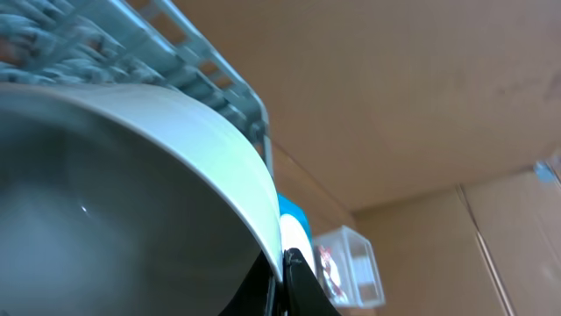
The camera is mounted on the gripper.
Depth order question: does point (x=457, y=279) come after point (x=133, y=56) going away from the camera? Answer: yes
For this image, determine the depth of point (x=376, y=299). (Unit: centimeters) Digits only. Answer: 86.4
Point (x=335, y=194) is how far from the camera, in centimeters? Digits only. Answer: 110.9
Which is closest to the camera between point (x=518, y=67) and point (x=447, y=21)? Answer: point (x=447, y=21)
Say the depth of point (x=543, y=240). (Unit: centimeters) Digits only. Answer: 102.8
